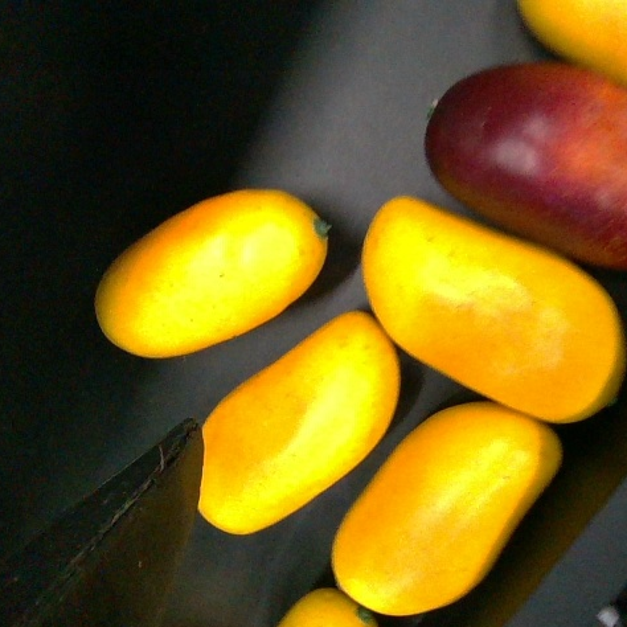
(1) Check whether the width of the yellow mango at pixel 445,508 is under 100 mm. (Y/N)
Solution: Y
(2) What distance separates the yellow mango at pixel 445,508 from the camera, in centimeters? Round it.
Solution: 22
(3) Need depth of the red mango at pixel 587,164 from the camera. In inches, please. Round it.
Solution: 7
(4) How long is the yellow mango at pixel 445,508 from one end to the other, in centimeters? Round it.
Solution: 11
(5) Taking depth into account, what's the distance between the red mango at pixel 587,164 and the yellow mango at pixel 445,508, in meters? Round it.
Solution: 0.14
